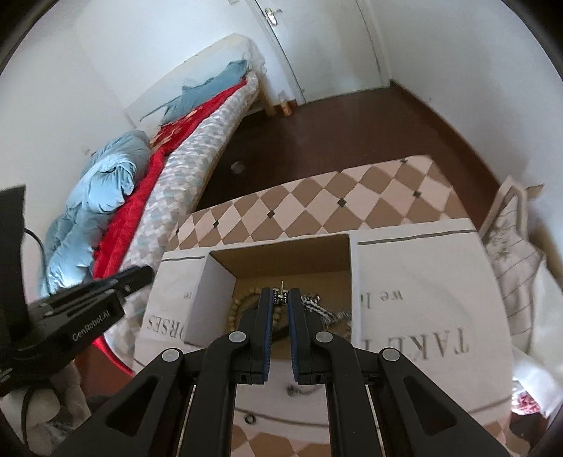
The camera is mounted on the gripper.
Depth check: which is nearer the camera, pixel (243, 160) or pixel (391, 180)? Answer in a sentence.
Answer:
Looking at pixel (243, 160) and pixel (391, 180), the camera sits closer to pixel (391, 180).
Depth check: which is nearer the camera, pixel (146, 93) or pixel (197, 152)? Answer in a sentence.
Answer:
Looking at pixel (146, 93) and pixel (197, 152), the camera sits closer to pixel (197, 152).
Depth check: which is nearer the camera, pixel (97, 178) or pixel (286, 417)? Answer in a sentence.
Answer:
Looking at pixel (97, 178) and pixel (286, 417), the camera sits closer to pixel (286, 417).
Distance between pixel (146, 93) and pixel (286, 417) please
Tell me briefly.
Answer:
Straight-line distance, pixel (146, 93) to pixel (286, 417): 2653 millimeters.
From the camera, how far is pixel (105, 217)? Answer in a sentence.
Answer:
From the lens, pixel (105, 217) is about 624 millimeters away.
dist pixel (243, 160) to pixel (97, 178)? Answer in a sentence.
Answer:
The straight-line distance between pixel (243, 160) and pixel (97, 178) is 1084 millimeters.
